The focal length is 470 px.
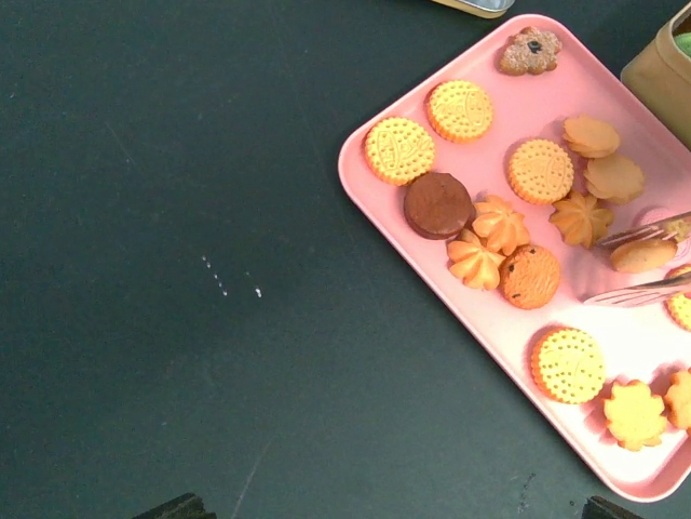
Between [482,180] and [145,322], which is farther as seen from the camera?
[482,180]

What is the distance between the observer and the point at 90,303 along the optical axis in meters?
0.301

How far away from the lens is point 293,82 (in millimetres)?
341

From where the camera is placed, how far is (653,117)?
0.329 meters

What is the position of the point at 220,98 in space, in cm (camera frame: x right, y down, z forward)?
(-8.6, -11.1, 33.7)

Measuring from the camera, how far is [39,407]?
286mm

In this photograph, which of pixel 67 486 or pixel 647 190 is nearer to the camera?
pixel 67 486

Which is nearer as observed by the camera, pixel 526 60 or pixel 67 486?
pixel 67 486

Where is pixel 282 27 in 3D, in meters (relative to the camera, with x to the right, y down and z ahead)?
(-0.046, -0.171, 0.353)

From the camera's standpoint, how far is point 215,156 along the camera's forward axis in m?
0.326

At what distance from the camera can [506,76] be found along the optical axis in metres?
0.345

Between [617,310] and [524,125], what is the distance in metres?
0.148

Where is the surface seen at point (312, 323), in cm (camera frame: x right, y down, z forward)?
(-2.0, 4.1, 30.0)

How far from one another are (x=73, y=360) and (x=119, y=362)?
0.085 ft

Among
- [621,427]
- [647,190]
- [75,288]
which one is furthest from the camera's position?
[647,190]

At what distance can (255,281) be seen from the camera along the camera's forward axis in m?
0.306

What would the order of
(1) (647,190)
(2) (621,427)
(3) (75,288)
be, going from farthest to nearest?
(1) (647,190), (3) (75,288), (2) (621,427)

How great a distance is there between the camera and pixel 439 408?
0.288 m

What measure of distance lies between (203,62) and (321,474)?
11.29 inches

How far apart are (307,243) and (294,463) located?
13.4 centimetres

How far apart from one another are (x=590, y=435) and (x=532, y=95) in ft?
0.797

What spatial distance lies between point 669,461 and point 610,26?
0.331 metres

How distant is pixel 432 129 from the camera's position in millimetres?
331
